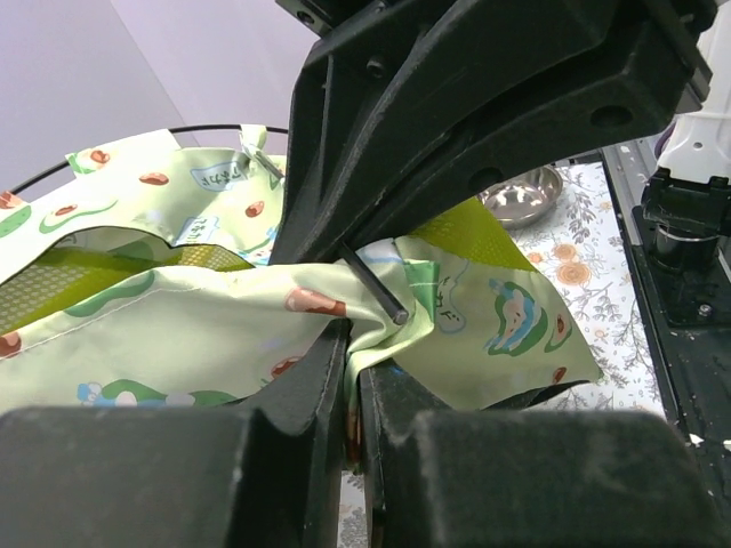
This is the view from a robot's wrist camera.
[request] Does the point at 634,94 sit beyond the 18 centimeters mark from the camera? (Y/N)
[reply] N
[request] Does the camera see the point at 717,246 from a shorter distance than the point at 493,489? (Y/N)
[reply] N
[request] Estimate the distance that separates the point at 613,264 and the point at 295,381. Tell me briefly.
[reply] The distance of the point at 613,264 from the point at 295,381 is about 58.5 centimeters.
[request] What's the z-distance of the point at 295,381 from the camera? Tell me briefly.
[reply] The range from the camera to the point at 295,381 is 9.2 centimeters.
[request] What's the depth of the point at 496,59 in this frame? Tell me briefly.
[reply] In camera coordinates, the point at 496,59 has a depth of 8.6 centimeters.
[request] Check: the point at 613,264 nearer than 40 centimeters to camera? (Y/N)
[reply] N
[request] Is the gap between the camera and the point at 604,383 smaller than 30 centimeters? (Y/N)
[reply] N
